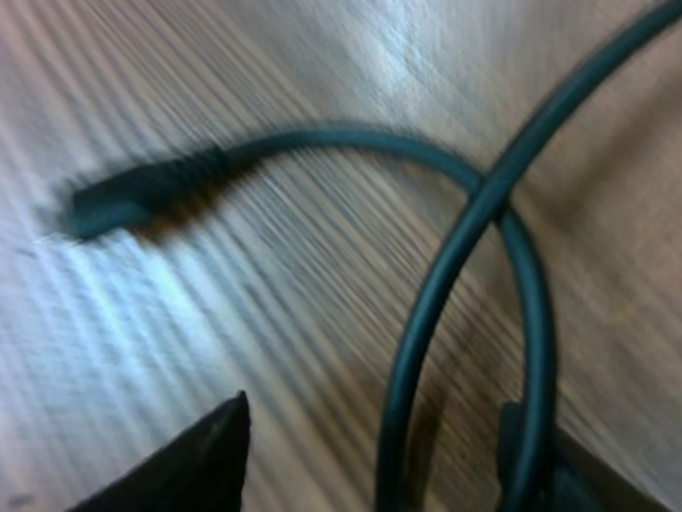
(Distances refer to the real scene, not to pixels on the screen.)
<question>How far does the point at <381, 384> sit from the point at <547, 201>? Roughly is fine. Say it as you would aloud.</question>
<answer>Fifty-seven millimetres</answer>
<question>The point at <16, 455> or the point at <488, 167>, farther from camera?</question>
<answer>The point at <16, 455></answer>
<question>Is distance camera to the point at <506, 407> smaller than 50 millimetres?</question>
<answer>No</answer>
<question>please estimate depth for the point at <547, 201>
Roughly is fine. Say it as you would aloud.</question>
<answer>One hundred millimetres</answer>
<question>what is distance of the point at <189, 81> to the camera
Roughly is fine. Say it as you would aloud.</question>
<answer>One hundred twenty-seven millimetres</answer>
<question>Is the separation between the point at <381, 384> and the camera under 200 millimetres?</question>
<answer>Yes</answer>
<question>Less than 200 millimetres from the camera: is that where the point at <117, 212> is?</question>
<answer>Yes</answer>
